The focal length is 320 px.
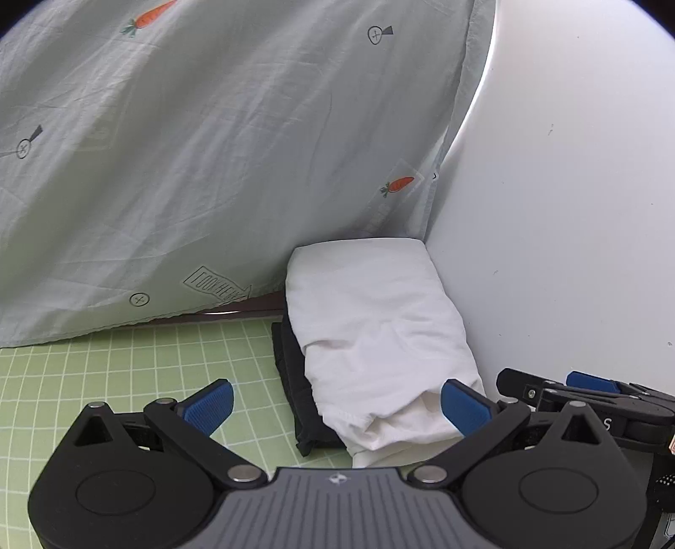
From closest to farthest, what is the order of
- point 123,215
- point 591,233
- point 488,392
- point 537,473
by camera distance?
point 537,473 < point 591,233 < point 123,215 < point 488,392

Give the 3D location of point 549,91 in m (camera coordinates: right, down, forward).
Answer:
(0.296, -0.304, 0.283)

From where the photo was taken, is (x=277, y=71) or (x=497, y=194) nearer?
(x=277, y=71)

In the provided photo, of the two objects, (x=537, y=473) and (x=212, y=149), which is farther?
(x=212, y=149)

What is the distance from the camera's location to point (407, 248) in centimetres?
49.5

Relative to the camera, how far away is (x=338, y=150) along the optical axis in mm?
383

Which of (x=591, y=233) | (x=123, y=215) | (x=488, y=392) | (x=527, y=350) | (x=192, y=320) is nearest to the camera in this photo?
(x=591, y=233)

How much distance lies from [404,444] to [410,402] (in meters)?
0.047

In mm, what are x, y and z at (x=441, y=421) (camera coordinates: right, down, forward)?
(112, 120, 313)

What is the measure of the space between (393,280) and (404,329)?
3.26 inches

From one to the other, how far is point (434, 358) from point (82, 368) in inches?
19.00

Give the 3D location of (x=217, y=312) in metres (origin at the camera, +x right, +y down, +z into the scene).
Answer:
(-0.199, 0.004, 0.500)

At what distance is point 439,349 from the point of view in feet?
1.209

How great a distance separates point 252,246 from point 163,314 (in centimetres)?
16.5

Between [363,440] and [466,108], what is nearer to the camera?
[363,440]

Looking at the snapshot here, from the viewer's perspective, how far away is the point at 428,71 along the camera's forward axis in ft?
1.133

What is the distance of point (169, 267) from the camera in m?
0.369

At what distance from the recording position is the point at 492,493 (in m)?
0.050

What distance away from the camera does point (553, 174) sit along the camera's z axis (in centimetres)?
31.7

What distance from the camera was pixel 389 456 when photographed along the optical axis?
1.077ft

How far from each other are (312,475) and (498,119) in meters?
0.515

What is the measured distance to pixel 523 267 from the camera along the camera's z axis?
379 millimetres

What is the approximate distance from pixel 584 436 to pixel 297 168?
39.4cm
